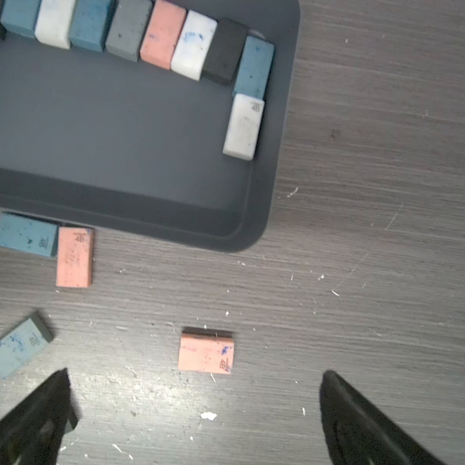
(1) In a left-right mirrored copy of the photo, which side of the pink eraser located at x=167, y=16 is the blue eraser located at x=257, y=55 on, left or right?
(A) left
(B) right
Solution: A
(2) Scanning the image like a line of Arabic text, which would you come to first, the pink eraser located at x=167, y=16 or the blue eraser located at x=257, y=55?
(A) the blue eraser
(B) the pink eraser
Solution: A
